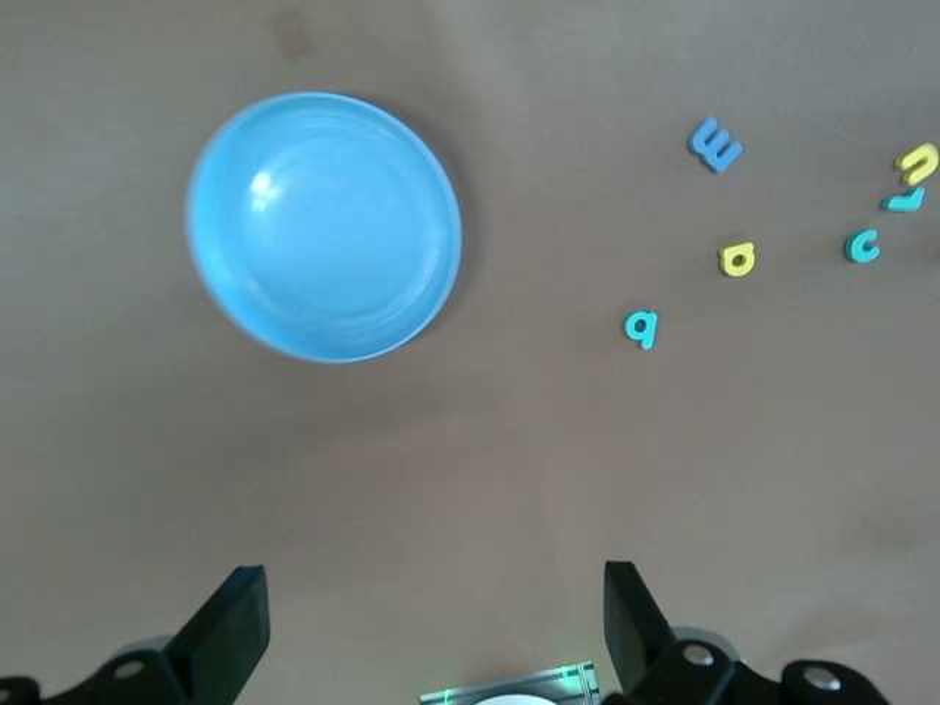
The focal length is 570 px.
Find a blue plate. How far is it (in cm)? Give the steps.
Pixel: (325, 216)
Edge pixels: (188, 227), (460, 227)
Span in pixels = 460 - 188 = 272 px
Actual span ~ 19.9 cm
Distance from the camera = focal length * actual span / span in pixels = 570 * 19.9 / 272 = 41.7 cm
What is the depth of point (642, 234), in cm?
44.9
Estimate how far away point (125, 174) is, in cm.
42.4
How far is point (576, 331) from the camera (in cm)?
47.7
